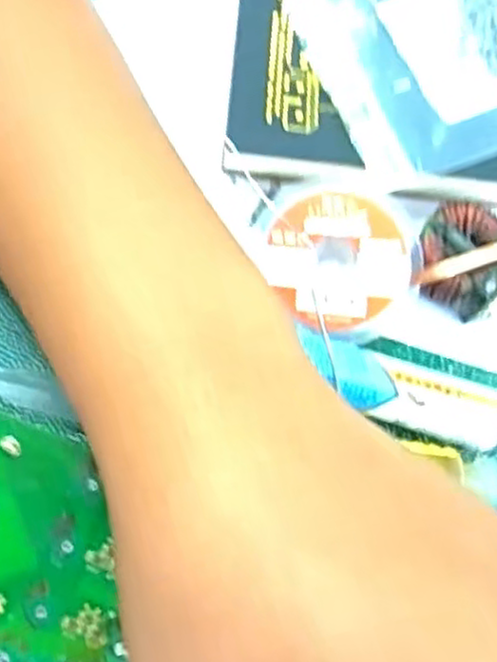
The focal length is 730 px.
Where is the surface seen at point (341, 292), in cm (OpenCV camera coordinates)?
(2.9, -1.4, 23.9)

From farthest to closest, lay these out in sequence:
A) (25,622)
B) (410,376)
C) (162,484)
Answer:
(410,376), (25,622), (162,484)

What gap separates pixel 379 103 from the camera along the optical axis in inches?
9.69

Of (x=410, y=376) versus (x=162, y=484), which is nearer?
(x=162, y=484)

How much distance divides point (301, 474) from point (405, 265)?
110 millimetres

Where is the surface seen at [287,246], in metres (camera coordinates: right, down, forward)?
(0.012, -0.029, 0.241)

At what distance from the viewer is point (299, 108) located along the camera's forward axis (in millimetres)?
241

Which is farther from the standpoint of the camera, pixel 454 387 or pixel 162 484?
pixel 454 387

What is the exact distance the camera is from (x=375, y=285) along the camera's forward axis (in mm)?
238

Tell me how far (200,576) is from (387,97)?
6.84 inches

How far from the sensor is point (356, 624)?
0.130 m

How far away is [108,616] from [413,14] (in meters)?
0.215

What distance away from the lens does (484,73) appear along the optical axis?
0.838 feet

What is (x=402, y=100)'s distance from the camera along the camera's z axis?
0.249 meters

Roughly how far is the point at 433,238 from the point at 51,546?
5.81 inches

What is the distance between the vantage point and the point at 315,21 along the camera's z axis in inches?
9.79

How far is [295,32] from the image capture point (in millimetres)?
248

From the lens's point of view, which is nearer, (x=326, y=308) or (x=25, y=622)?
(x=25, y=622)

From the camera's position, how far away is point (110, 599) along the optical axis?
193mm

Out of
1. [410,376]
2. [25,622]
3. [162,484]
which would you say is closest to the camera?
[162,484]

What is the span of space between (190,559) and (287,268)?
0.400ft

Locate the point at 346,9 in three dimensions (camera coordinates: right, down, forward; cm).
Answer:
(3.5, -11.5, 25.0)

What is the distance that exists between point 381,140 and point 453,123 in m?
0.026
